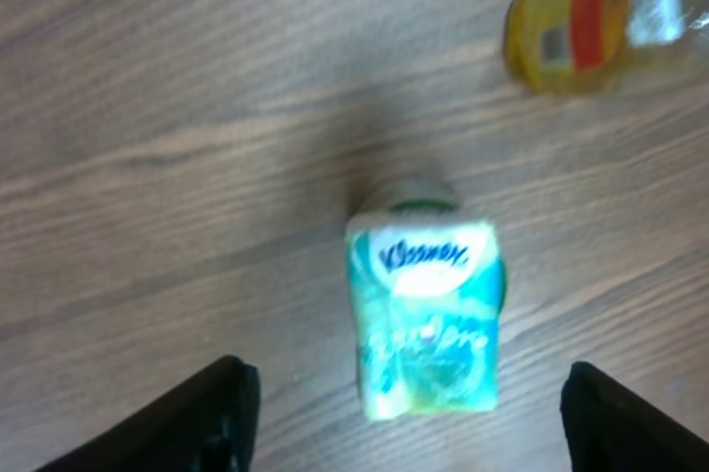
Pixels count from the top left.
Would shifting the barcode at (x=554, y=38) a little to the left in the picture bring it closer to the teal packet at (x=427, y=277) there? yes
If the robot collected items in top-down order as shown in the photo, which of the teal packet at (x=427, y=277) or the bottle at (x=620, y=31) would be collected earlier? the bottle
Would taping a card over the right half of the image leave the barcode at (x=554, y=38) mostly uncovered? no
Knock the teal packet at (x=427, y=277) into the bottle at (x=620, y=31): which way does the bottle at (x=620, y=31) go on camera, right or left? right
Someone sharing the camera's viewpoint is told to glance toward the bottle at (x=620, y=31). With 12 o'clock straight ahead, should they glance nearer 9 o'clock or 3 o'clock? 3 o'clock
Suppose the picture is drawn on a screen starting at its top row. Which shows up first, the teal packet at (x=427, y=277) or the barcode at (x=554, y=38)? the barcode
